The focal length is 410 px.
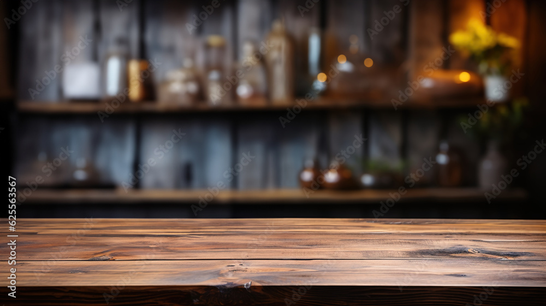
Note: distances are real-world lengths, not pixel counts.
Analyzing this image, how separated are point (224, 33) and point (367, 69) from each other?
67 cm

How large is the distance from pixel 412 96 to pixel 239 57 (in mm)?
788

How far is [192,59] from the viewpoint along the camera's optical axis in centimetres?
191

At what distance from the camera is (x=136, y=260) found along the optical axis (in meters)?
0.54

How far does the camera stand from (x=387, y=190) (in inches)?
70.8

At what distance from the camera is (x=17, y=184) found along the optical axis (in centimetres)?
182

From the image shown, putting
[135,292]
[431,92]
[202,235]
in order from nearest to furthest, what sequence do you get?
1. [135,292]
2. [202,235]
3. [431,92]

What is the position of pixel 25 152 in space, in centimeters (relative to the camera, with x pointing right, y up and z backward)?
(-116, 0, -195)

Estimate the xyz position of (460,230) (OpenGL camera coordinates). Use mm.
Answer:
(340, -141, -755)

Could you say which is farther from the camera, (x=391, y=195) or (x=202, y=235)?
(x=391, y=195)

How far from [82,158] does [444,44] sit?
5.77ft

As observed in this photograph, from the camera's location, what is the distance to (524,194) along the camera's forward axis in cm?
182

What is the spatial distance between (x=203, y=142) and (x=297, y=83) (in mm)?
535

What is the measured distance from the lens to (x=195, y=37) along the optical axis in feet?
6.35

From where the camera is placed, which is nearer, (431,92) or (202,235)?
(202,235)

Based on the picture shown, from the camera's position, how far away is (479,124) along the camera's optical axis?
1.83 meters

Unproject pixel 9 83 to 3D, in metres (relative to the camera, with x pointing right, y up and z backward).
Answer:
(-1.19, 0.31, -1.87)

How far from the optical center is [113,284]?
1.46ft

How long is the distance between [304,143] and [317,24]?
1.81ft

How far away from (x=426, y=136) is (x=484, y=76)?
0.35 m

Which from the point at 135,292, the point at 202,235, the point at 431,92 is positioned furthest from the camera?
the point at 431,92

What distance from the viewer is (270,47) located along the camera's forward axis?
1.81m

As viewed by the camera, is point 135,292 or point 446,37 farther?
point 446,37
